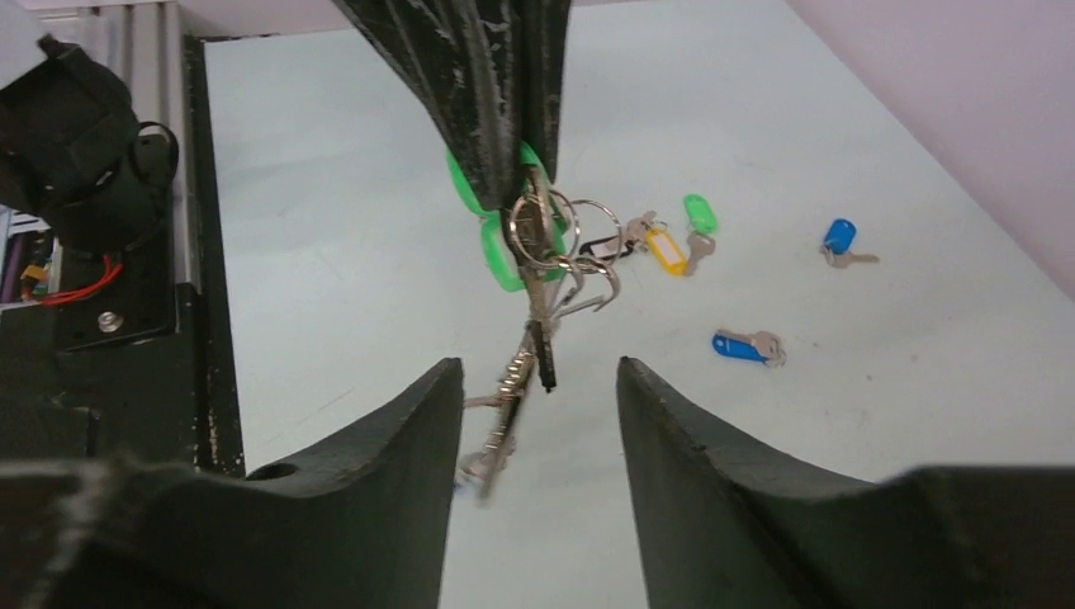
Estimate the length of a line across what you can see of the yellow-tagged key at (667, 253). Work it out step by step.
True size ≈ 4.9 cm
Opposite edges: (649, 229), (683, 273)
Size in pixels = √((683 − 649)² + (273 − 229)²) = 56 px
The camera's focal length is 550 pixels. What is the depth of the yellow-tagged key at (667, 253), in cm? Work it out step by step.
Depth = focal length × true size ÷ size in pixels = 550 × 4.9 ÷ 56 = 48.1 cm
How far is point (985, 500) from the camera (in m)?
0.034
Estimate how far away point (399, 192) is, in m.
0.473
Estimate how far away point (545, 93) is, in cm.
11.0
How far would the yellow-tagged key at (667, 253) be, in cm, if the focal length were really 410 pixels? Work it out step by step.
Depth = focal length × true size ÷ size in pixels = 410 × 4.9 ÷ 56 = 35.9 cm
